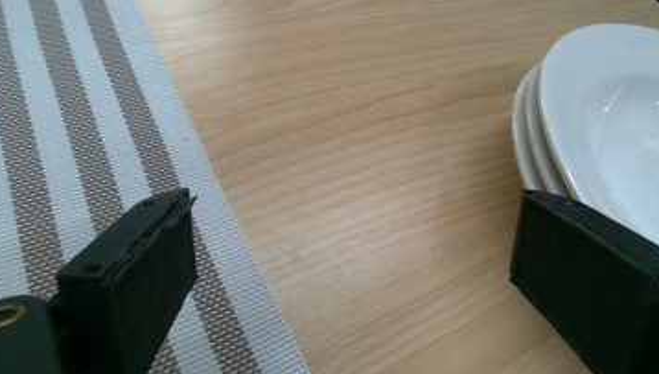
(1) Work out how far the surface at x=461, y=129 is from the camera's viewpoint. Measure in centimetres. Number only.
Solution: 22.2
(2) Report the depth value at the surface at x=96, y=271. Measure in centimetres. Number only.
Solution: 6.2
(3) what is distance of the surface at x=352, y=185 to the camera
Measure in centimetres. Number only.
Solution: 18.3
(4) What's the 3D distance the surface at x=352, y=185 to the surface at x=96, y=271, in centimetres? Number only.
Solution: 13.0
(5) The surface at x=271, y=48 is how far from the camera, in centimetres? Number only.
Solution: 21.8
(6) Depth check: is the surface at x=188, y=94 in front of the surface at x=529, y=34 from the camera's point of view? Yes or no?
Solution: yes
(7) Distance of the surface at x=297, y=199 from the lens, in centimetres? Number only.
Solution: 17.0
